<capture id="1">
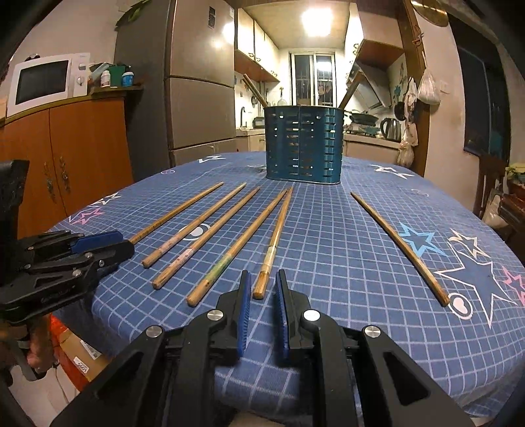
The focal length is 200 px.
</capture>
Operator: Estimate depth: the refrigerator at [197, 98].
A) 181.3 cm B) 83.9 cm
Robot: B
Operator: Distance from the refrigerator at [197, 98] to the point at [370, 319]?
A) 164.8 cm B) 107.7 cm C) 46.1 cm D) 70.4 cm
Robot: B
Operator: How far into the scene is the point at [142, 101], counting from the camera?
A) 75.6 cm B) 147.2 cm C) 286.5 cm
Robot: A
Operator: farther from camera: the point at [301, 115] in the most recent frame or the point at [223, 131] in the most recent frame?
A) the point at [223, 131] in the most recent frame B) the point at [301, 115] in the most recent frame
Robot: A
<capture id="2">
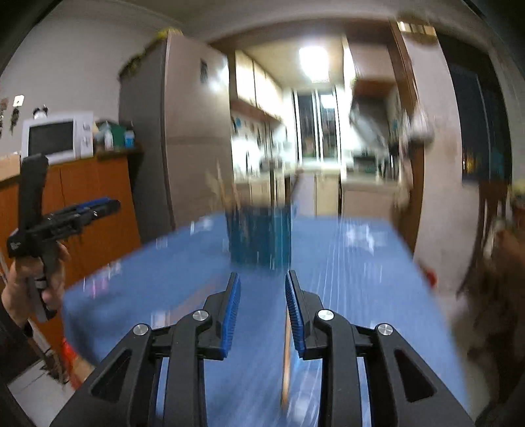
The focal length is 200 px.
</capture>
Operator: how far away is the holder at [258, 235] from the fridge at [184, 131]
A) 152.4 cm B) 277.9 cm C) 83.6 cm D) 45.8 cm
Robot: C
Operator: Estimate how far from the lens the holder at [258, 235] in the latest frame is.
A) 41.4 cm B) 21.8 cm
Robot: A
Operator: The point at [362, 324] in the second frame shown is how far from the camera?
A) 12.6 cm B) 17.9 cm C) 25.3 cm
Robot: C
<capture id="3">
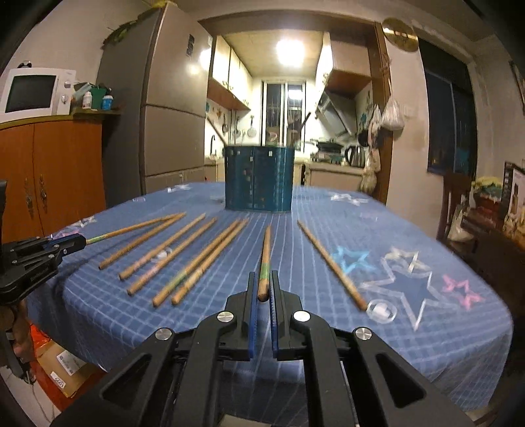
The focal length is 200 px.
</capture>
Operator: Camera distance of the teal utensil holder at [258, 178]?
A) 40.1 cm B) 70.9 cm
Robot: A
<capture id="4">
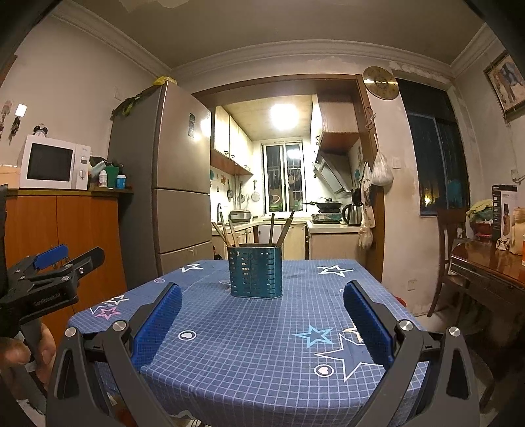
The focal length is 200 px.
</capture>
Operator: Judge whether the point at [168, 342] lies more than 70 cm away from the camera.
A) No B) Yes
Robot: A
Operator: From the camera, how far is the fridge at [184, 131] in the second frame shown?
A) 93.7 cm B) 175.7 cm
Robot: A
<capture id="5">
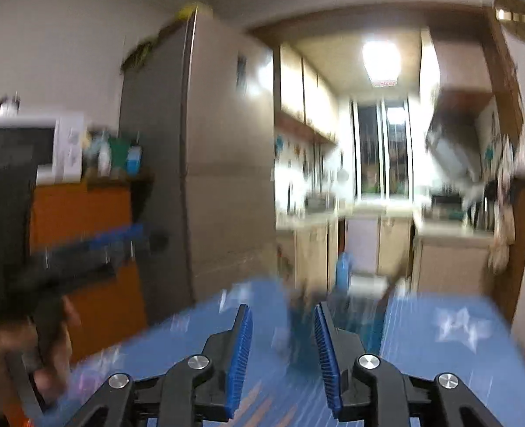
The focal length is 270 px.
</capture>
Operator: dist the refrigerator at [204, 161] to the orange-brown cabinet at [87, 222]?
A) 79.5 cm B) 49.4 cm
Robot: B
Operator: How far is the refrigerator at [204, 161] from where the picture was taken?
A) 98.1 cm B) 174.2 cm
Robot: A
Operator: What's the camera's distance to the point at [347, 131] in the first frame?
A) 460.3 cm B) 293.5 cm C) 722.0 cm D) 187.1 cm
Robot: D
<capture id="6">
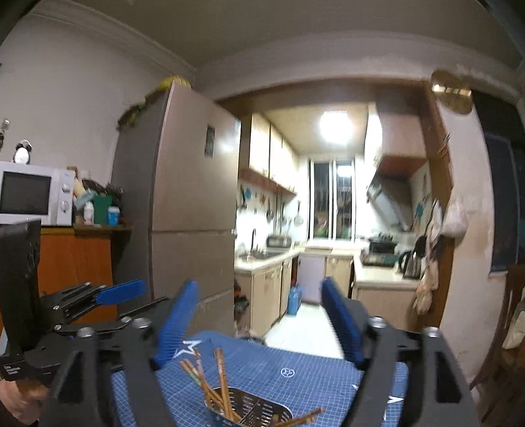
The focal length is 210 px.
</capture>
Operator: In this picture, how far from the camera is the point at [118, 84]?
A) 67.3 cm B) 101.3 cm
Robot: B
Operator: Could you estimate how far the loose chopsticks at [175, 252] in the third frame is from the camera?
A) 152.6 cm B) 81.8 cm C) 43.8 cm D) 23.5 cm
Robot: D
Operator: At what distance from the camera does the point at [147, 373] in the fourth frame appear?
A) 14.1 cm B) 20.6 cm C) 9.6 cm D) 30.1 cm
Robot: B
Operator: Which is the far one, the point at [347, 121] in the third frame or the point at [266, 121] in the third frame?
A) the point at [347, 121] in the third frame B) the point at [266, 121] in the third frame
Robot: B
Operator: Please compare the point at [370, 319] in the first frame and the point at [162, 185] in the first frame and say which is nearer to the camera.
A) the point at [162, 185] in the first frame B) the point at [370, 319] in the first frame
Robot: B
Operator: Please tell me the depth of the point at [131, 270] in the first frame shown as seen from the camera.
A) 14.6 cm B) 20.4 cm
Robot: A
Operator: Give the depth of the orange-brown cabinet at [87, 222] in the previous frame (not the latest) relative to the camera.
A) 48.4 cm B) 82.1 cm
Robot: B
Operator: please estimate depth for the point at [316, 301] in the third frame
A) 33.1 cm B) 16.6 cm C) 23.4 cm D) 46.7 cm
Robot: B
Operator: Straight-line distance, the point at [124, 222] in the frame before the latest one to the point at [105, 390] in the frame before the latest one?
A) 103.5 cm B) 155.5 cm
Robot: A
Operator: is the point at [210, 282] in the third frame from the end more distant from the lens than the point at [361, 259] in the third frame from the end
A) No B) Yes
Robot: A
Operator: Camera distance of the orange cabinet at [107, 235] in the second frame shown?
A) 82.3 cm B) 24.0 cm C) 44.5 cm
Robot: A
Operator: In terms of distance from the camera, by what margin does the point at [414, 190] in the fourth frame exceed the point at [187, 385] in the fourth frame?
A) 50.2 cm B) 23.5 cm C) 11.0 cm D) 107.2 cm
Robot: D
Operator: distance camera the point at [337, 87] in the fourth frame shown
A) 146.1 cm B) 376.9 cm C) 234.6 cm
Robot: A
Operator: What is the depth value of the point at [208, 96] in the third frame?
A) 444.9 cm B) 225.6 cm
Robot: B
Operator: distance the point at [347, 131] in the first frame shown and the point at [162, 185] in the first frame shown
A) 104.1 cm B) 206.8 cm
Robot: B
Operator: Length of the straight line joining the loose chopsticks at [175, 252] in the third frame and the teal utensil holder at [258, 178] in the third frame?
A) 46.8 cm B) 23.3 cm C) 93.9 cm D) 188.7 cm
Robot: B
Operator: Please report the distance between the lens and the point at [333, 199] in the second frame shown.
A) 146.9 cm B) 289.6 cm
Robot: B
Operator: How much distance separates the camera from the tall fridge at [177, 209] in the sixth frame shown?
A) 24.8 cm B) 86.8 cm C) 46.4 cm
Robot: B
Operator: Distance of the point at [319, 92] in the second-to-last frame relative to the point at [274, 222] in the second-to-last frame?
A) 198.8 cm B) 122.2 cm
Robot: A
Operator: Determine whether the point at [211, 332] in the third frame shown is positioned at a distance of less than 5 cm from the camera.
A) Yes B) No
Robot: B
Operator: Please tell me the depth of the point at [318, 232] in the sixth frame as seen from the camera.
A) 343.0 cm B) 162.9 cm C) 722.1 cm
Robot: A
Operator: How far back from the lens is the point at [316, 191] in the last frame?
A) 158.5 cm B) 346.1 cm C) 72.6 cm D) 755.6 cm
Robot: B
